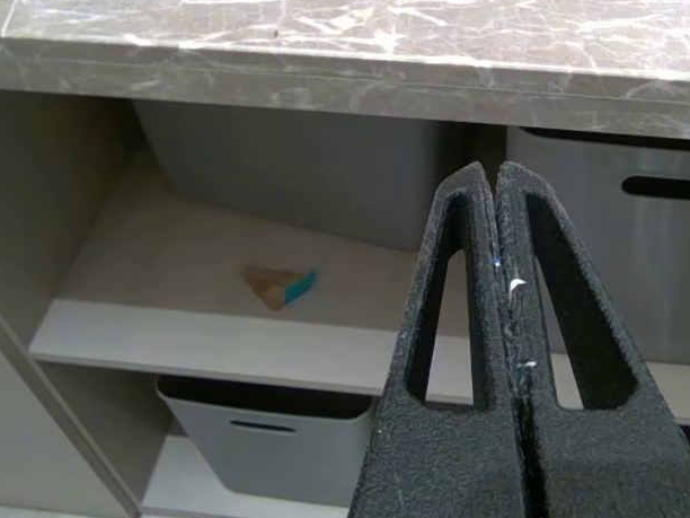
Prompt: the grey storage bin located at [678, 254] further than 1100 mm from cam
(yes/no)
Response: No

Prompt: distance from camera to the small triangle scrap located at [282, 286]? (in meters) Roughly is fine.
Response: 0.80 m

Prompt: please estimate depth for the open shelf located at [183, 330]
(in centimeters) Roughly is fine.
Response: 78 cm

